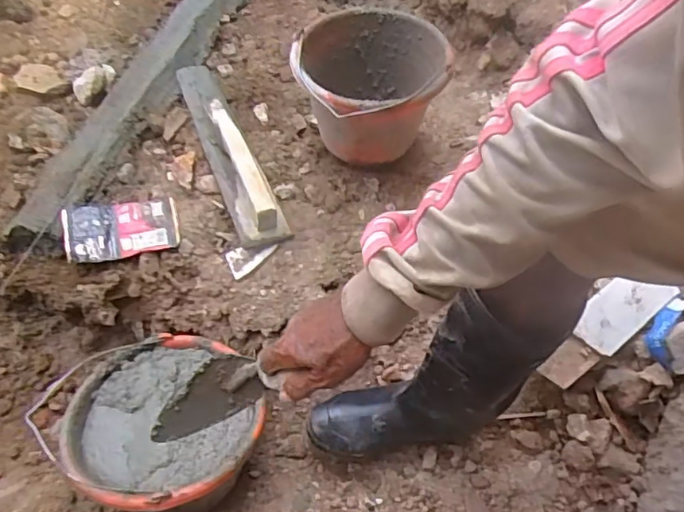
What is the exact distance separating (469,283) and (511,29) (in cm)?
105.6

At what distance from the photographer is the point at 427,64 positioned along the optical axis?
944 millimetres

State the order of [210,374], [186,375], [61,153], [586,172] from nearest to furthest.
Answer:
[586,172]
[210,374]
[186,375]
[61,153]

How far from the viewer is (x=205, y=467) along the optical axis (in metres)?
0.695

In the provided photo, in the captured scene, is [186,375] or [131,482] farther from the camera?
[186,375]

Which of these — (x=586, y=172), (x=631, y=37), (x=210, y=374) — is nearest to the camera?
(x=631, y=37)

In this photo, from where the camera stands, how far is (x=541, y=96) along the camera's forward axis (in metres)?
0.362

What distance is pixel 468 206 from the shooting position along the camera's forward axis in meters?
0.400

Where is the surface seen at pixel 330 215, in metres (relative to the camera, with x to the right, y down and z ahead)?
(-0.018, -0.063, 0.889)

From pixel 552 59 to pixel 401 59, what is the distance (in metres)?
0.644

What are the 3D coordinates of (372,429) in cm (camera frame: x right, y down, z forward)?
(4.3, 24.1, 78.1)

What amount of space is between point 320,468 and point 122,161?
1.938 ft

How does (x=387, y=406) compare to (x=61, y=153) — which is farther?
(x=61, y=153)

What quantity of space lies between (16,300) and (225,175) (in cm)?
38.7

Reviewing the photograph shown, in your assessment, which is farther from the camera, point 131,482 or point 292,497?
point 292,497

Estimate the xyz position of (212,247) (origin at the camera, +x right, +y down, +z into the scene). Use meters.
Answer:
(-0.201, -0.013, 0.875)

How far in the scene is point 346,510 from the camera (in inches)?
31.36

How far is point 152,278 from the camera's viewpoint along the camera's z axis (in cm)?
85.8

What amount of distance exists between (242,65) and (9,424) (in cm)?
74.5

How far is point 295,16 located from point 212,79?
0.931 feet

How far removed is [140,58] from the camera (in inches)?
44.45

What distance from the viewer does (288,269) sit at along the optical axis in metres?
0.846

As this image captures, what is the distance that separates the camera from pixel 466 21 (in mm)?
1278
